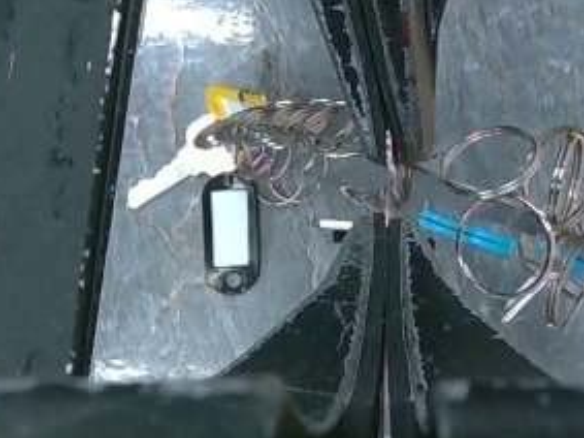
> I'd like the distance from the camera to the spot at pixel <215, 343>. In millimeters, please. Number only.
331
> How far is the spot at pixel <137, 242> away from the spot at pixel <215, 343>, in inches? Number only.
2.0
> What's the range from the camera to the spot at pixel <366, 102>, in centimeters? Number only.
15.4
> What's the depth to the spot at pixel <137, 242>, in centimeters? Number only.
33.2
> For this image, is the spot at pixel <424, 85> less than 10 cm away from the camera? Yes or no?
No.
